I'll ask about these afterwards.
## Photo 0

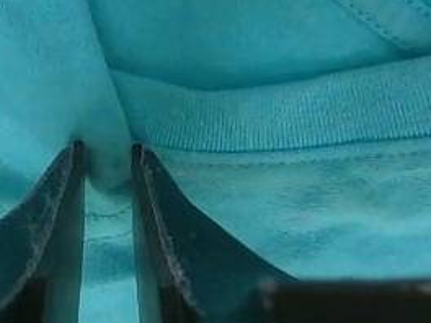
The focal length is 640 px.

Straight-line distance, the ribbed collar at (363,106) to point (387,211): twenty-six millimetres.
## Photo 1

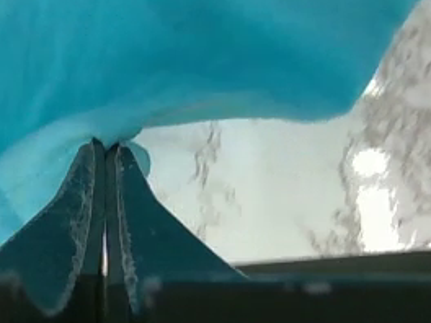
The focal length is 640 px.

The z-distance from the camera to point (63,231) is ninety-five millimetres.
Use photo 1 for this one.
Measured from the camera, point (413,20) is two hundred twenty-two millimetres away.
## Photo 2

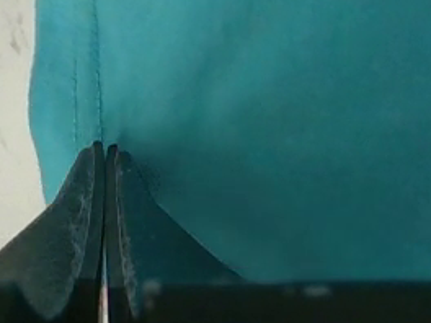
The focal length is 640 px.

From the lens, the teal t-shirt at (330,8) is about one hundred eleven millimetres away.
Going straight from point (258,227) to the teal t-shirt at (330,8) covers forty-eight millimetres.
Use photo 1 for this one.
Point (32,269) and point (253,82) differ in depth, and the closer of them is point (32,269).
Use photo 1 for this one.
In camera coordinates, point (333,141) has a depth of two hundred thirty-seven millimetres.
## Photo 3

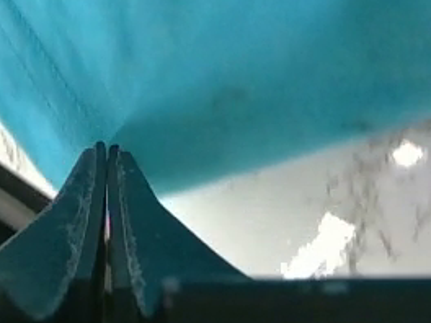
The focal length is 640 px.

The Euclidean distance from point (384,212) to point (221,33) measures fifty-four millimetres.
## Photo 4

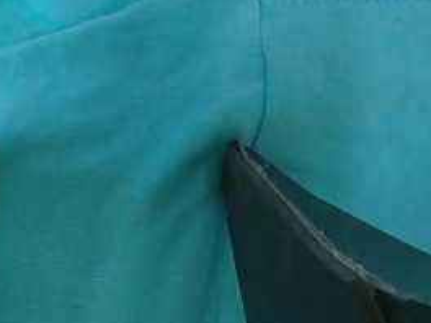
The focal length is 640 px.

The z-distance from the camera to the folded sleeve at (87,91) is one hundred forty-eight millimetres.
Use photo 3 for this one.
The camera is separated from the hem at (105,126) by one hundred fifty-eight millimetres.
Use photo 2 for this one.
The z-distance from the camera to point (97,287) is seventy-eight millimetres.
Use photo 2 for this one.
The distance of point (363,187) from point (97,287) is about fifty-eight millimetres.
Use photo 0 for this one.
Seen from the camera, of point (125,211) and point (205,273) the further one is point (125,211).
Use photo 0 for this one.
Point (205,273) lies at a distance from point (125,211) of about seventy-six millimetres.
